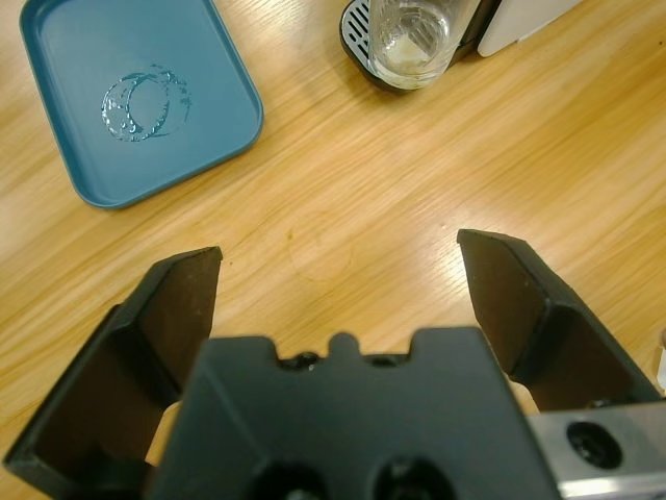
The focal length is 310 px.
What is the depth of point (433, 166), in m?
0.26
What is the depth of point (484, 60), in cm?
26.8
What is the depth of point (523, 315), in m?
0.08
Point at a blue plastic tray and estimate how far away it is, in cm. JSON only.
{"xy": [151, 99], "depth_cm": 26.6}
